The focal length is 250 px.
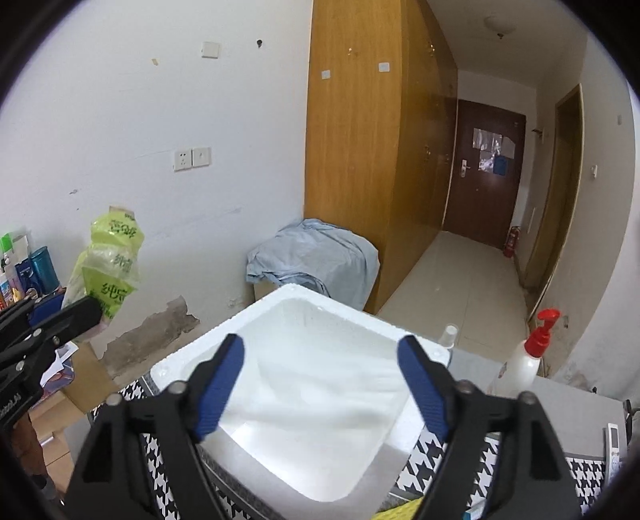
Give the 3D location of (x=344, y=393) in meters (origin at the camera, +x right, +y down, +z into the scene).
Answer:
(0.027, 0.138, 0.254)

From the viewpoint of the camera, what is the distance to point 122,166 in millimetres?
616

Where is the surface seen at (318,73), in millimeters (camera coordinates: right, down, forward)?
(-11, -1183, 1106)

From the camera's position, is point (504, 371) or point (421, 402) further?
point (504, 371)

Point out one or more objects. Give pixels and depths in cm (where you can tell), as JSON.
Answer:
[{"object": "remote", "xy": [614, 440]}, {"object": "white foam box", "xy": [259, 316], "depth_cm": 22.2}, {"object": "houndstooth tablecloth", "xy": [584, 467]}, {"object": "wooden wardrobe", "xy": [352, 140], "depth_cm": 119.9}, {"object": "pack", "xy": [110, 272], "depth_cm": 9.5}, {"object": "small spray bottle", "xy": [446, 333], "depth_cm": 25.6}]

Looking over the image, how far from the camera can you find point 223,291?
1.255 m

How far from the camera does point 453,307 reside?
1.745m

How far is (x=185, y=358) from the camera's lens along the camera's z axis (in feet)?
0.533

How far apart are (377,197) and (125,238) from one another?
1.288 m

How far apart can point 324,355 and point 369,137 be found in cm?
121.8

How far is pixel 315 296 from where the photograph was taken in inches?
9.81

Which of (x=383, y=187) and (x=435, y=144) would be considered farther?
(x=435, y=144)

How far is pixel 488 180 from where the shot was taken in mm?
2675

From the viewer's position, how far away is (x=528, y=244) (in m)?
2.068

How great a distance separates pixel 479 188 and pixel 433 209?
1.203m

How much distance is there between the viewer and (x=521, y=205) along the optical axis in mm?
2477

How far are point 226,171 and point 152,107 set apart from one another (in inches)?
19.17

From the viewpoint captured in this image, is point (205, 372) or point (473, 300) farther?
point (473, 300)
